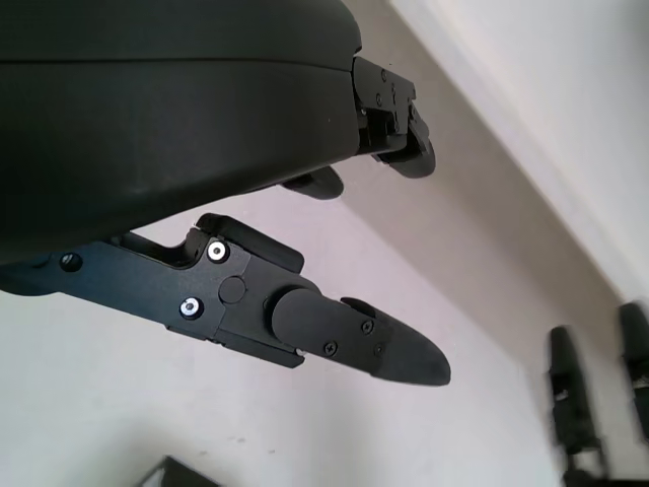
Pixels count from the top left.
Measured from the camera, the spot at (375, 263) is 591 mm away.
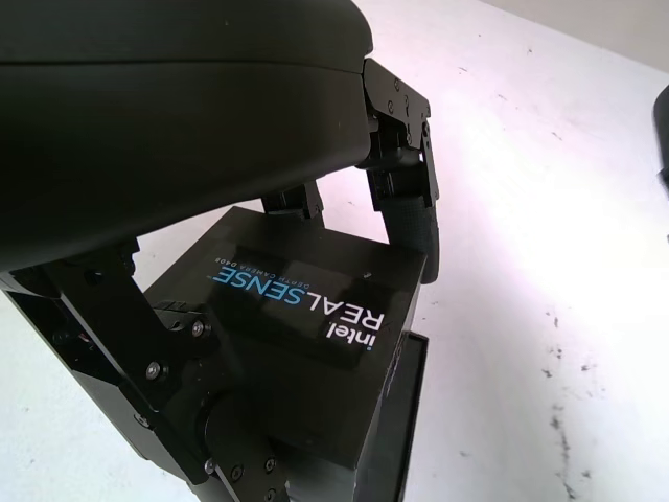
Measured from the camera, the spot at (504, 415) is 235 mm away.
